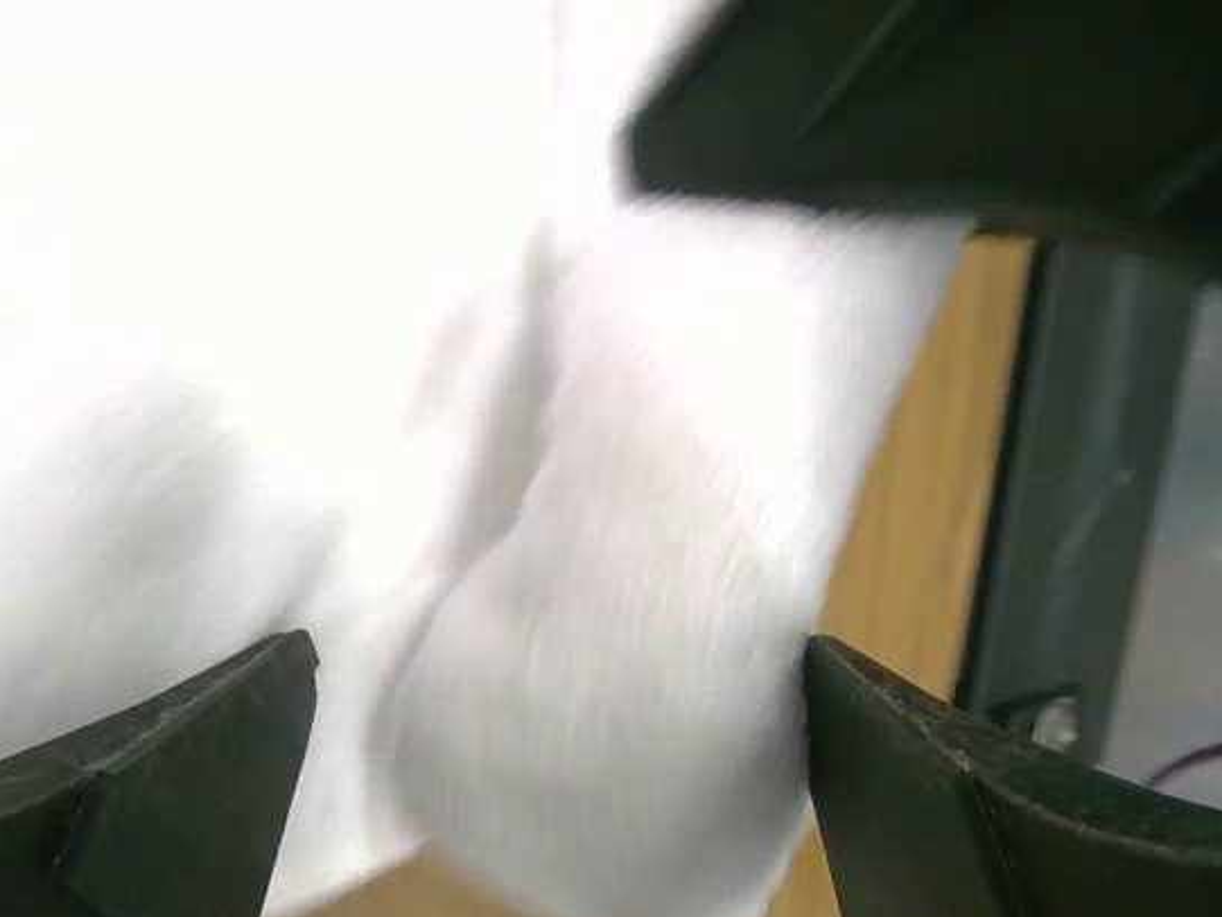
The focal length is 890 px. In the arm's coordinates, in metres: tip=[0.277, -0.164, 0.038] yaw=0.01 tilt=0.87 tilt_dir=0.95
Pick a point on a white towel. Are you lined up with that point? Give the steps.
White towel: pixel (276, 315)
Where the gripper would land if lowered vertically: (547, 650)
Error right in the image ~ -0.033 m
Error up in the image ~ 0.055 m
Image right, in the arm's axes = (cos(yaw), sin(yaw)) = (cos(0.01), sin(0.01)) = (1.000, 0.010)
Image up, in the arm's axes = (-sin(yaw), cos(yaw)) = (-0.010, 1.000)
Move = error right * image right + error up * image up = -0.033 * (1.000, 0.010) + 0.055 * (-0.010, 1.000) = (-0.034, 0.055) m
Goal = tip + move = (0.277, -0.164) + (-0.034, 0.055) = (0.243, -0.109) m
Length of the move = sqrt((-0.034)**2 + 0.055**2) = 0.065 m
Lined up (within 0.02 m)? 0.065 >= 0.02, so no
